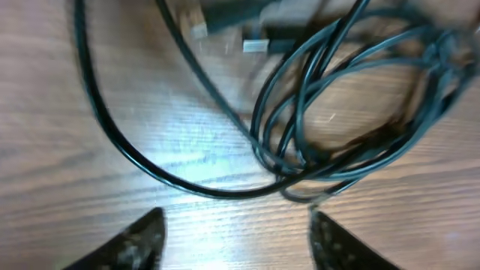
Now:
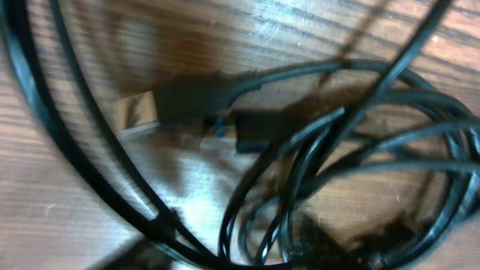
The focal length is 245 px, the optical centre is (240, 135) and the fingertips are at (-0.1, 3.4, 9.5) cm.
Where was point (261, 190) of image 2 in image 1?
[281, 91]
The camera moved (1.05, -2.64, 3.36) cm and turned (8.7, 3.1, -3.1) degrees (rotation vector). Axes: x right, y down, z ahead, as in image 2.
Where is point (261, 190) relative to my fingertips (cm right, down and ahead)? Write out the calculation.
Same point in image 1: (281, 91)
Lens distortion: small
Corrected for the turn = (281, 91) rotated by (-8.7, -3.1, 3.1) degrees = (268, 131)
Parallax in y = 131 - 190 = -59 px
Pixels from centre = 131 - 135 = -4 px
Depth = (focal length * move down - pixels from centre * move ahead) / parallax = (245 * (-2.64) - (-4) * 3.36) / (-59) = (-646.8 - (-13.44)) / (-59) = -633.36 / (-59) = 10.7 cm
Right of the camera = (x - centre x) * depth / focal length = (261 - 240) * 10.7 / 245 = 0.9 cm
Down from the camera = (y - centre y) * depth / focal length = (190 - 135) * 10.7 / 245 = 2.4 cm
Offset = (right, down, depth) - fingertips = (0.9, 2.4, 10.7) - (-0.1, 3.4, 9.5) = (1.0, -1.0, 1.2) cm
Is that point where the fingertips would close? maybe
